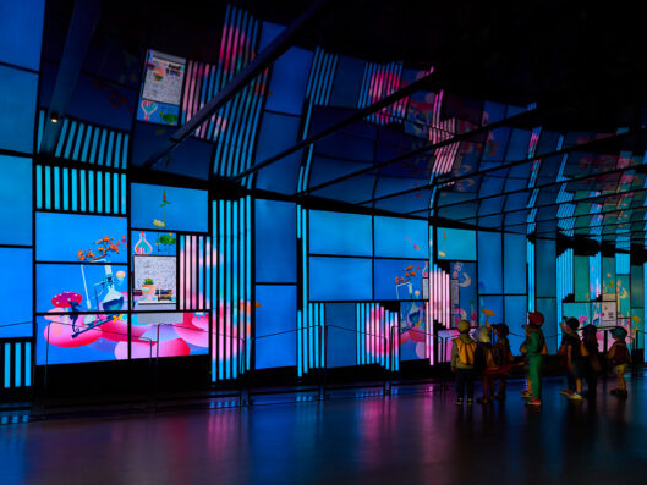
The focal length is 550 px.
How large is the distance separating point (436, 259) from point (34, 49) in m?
9.89

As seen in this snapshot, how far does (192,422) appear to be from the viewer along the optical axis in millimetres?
7255

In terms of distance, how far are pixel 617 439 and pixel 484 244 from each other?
360 inches

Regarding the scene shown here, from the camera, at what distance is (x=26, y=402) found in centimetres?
840

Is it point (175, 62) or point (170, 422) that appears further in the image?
point (175, 62)

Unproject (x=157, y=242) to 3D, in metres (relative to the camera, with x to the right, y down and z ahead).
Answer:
(-3.03, 0.00, 10.09)

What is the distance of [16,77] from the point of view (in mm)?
8068

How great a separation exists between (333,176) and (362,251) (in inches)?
101

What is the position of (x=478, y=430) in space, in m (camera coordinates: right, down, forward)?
(1.92, 2.33, 6.81)

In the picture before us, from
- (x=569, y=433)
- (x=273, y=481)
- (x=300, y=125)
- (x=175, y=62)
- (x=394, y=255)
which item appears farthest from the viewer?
(x=394, y=255)

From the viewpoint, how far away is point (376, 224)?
1306 cm

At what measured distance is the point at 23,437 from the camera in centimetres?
626

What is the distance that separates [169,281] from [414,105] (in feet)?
18.0

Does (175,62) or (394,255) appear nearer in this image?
(175,62)

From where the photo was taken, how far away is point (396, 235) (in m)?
13.4

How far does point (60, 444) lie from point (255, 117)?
622cm

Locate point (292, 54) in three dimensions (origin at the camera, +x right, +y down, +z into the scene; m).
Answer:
(-0.52, -3.18, 9.32)

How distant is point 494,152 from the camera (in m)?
8.51

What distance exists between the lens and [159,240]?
33.2 feet

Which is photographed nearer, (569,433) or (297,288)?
(569,433)

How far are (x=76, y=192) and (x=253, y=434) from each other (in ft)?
17.8

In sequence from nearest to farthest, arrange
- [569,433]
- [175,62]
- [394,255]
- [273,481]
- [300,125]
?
[273,481], [569,433], [175,62], [300,125], [394,255]

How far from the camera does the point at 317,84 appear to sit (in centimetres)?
980
